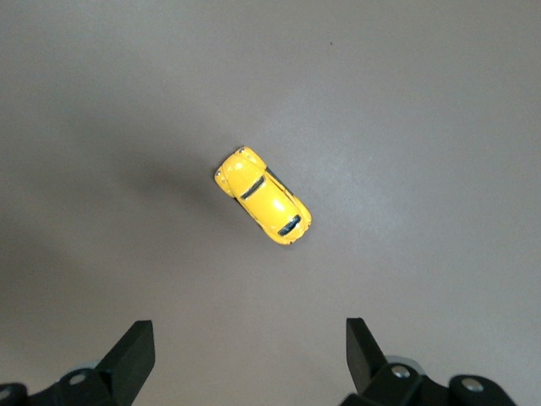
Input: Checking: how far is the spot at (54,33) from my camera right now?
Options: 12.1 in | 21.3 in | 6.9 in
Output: 12.1 in
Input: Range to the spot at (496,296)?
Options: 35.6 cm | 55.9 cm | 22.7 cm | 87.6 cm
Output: 35.6 cm
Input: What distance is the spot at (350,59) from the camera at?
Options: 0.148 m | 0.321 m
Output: 0.321 m
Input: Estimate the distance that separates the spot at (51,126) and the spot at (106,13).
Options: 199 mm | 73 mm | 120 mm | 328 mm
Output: 120 mm
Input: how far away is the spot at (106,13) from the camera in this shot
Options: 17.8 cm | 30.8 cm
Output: 30.8 cm
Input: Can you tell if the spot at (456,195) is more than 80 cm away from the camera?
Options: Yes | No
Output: No
